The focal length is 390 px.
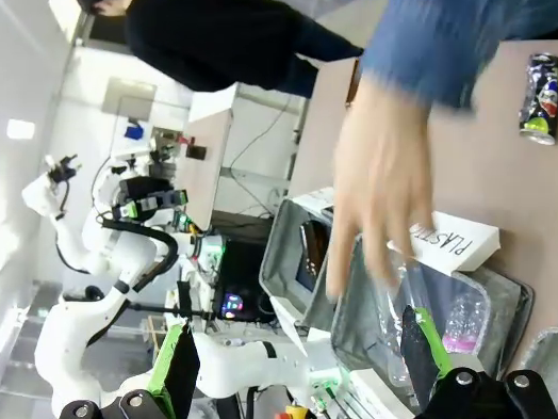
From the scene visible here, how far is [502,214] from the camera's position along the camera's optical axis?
1.540 ft

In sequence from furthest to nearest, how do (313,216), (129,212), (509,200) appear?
(313,216)
(129,212)
(509,200)

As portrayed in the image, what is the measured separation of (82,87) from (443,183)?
5303mm

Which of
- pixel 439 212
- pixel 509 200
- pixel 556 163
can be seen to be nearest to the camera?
pixel 556 163

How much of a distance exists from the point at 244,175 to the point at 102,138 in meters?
3.588

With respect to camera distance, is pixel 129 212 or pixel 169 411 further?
pixel 129 212

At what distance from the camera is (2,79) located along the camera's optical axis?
2558 mm

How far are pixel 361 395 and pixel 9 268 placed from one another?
4.201 metres

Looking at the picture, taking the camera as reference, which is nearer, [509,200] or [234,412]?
[509,200]

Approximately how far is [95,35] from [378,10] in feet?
13.466

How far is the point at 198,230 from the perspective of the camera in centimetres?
193.5

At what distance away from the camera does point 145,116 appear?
202.55 inches

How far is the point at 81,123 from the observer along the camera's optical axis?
15.570ft

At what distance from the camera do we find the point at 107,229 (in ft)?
2.584

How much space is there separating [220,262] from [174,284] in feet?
1.708

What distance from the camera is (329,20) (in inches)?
116.34

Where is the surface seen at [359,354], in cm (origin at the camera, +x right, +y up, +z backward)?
(14.0, -25.1, -63.5)

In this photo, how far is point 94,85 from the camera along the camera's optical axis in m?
4.744

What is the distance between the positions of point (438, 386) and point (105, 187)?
2.595 feet

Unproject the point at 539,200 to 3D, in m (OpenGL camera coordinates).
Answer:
(0.330, 0.016, -0.417)

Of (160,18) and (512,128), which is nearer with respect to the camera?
(512,128)

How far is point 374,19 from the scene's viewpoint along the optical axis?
7.672 ft

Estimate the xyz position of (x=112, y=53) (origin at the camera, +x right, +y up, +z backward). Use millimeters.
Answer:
(-2303, 2188, -4776)
